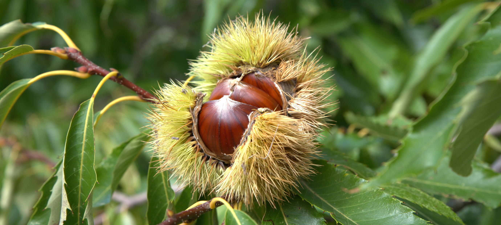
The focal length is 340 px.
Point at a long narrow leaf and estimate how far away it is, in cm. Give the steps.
Position in the image: (421, 200)
Edge pixels: (384, 186), (462, 222)
Size in the image = √((462 − 384)² + (222 − 186)²) = 86 px
True size ≈ 4.0 cm
Depth = focal length × true size / size in the image = 340 × 4.0 / 86 = 15.8 cm
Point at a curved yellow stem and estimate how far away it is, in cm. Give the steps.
Position in the image: (59, 73)
Edge pixels: (29, 80), (89, 74)
Size in the image = √((89 − 29)² + (80 − 74)²) = 60 px
True size ≈ 2.8 cm
Depth = focal length × true size / size in the image = 340 × 2.8 / 60 = 15.9 cm
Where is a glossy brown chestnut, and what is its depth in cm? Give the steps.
Position in the image: (245, 94)
Edge pixels: (216, 87), (281, 107)
Size in the image = √((281 − 216)² + (107 − 87)²) = 68 px
True size ≈ 2.9 cm
Depth = focal length × true size / size in the image = 340 × 2.9 / 68 = 14.5 cm
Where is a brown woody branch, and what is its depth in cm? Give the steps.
Position in the image: (102, 72)
Edge pixels: (55, 47), (155, 101)
Size in the image = √((155 − 55)² + (101 − 47)²) = 114 px
True size ≈ 5.4 cm
Depth = focal length × true size / size in the image = 340 × 5.4 / 114 = 16.1 cm
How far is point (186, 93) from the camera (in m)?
0.14
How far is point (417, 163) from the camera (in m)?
0.11
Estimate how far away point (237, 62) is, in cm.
15.5
